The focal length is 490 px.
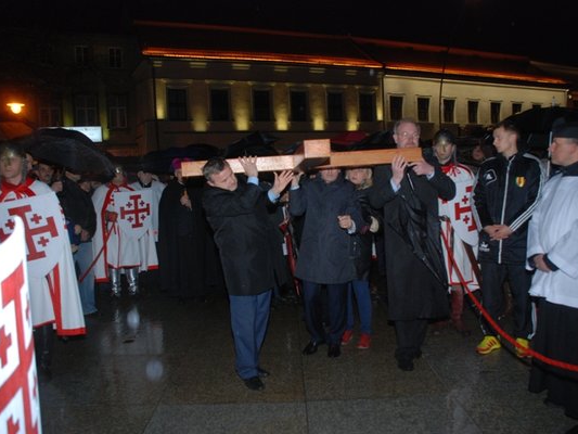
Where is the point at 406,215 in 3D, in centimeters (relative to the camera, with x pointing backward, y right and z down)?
(-441, 104, -1)

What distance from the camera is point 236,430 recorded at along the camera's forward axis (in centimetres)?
346

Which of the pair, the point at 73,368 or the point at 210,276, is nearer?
the point at 73,368

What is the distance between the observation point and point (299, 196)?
186 inches

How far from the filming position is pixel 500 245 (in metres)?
4.71

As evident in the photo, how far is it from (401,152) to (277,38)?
3447cm

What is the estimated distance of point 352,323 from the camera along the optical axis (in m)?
5.56

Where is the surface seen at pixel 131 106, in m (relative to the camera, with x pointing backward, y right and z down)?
(-34.18, -10.88, -7.62)

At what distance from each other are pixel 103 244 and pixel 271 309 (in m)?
3.00

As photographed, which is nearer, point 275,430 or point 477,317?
point 275,430

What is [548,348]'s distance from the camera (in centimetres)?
366

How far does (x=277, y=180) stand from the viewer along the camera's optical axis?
162 inches

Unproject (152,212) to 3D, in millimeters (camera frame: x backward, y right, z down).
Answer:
(-8352, -2311, -82)

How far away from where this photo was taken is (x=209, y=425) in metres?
3.54

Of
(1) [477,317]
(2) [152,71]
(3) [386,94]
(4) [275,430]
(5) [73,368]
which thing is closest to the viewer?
(4) [275,430]

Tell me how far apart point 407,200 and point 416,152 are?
0.75 metres

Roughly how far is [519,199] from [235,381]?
10.2 ft

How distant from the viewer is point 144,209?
8.18 metres

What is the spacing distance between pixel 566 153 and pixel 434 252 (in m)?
1.37

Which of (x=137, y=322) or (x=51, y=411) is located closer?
(x=51, y=411)

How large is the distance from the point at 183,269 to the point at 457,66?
3793cm

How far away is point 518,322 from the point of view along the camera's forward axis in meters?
4.73

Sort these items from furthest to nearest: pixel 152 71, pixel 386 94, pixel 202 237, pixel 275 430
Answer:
1. pixel 386 94
2. pixel 152 71
3. pixel 202 237
4. pixel 275 430
